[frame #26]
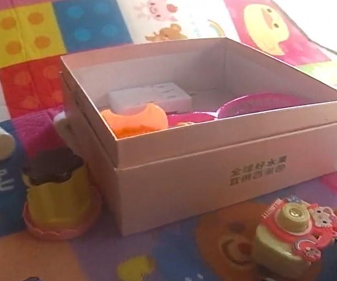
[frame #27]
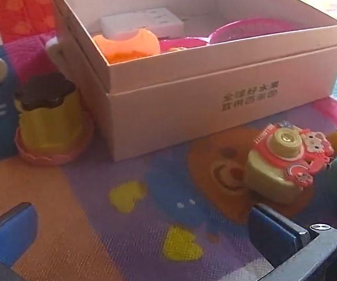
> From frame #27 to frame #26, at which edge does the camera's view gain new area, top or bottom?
Top.
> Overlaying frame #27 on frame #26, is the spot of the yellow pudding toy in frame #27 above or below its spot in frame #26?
Above.
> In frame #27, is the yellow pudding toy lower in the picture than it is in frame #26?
No.
